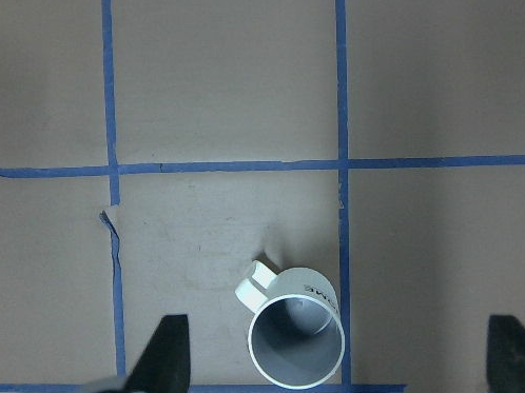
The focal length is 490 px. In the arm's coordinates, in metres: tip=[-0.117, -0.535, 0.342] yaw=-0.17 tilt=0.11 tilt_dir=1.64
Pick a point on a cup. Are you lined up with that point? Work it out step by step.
Cup: at (295, 338)
Spot straight below the gripper: (321, 204)
Offset right in the image ≈ -0.030 m
Offset up in the image ≈ -0.140 m
Image right, in the arm's axes = (cos(yaw), sin(yaw)) = (cos(-0.17), sin(-0.17)) = (0.986, -0.169)
Image up, in the arm's axes = (-sin(yaw), cos(yaw)) = (0.169, 0.986)
Move = offset right × image right + offset up × image up = -0.030 × (0.986, -0.169) + (-0.140) × (0.169, 0.986) = (-0.053, -0.133) m
New position = tip + move = (-0.117, -0.535) + (-0.053, -0.133) = (-0.170, -0.668) m
Distance to move = √((-0.053)² + (-0.133)²) = 0.143 m
Lined up (within 0.02 m)? 0.143 ≥ 0.02, so no
